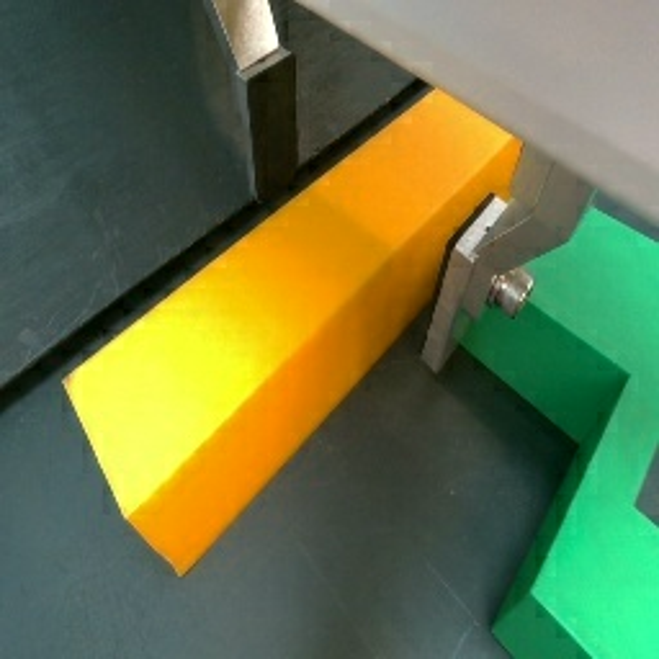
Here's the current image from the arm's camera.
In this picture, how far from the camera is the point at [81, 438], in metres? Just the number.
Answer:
0.134
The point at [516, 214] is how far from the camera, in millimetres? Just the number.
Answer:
97
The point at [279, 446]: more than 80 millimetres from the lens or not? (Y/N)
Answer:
Y
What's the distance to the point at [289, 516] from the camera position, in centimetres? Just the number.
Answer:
11.9
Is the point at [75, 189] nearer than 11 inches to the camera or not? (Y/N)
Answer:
Y
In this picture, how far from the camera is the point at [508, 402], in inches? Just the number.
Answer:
5.3
